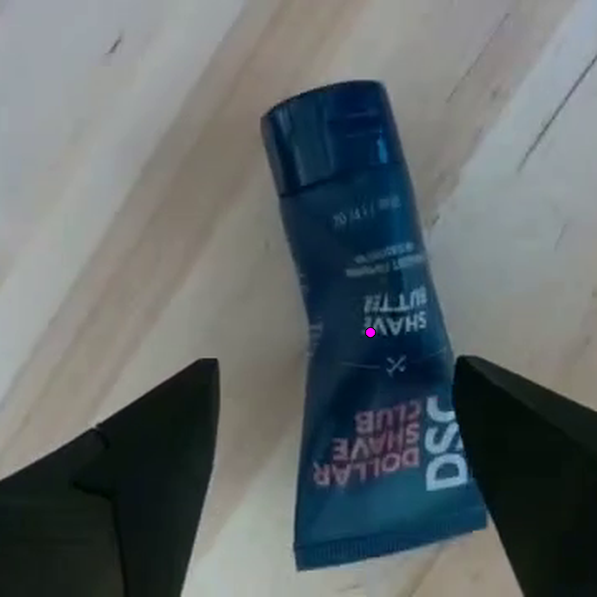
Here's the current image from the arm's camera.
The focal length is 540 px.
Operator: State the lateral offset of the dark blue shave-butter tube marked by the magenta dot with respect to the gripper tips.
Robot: Right: 0.4 centimetres
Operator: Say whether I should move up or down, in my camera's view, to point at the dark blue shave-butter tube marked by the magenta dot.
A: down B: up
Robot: B
